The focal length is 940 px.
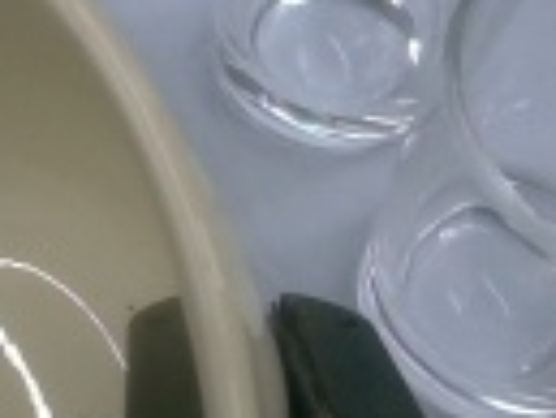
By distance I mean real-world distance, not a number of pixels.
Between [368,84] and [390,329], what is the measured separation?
6.5 centimetres

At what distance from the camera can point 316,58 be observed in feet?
0.81

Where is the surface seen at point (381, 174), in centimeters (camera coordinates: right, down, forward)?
(2.5, -0.8, 24.7)

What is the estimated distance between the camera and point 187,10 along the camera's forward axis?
26.2 cm

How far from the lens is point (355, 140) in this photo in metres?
0.24

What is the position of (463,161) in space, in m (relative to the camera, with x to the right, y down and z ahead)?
(0.028, -0.007, 0.152)

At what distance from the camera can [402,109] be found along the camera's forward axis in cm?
24.7

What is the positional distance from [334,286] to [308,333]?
14.1 centimetres

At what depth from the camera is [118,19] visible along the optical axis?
10.08 inches

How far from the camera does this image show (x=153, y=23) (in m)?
0.26

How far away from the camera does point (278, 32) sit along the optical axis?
0.25 meters

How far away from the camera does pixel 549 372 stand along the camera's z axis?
222 mm

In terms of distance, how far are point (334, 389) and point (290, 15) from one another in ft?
0.60

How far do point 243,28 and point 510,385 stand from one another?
10.6 centimetres

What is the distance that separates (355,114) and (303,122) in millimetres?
13

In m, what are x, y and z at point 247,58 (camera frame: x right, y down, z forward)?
(-0.008, -0.037, 0.239)

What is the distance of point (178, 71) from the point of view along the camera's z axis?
252 mm
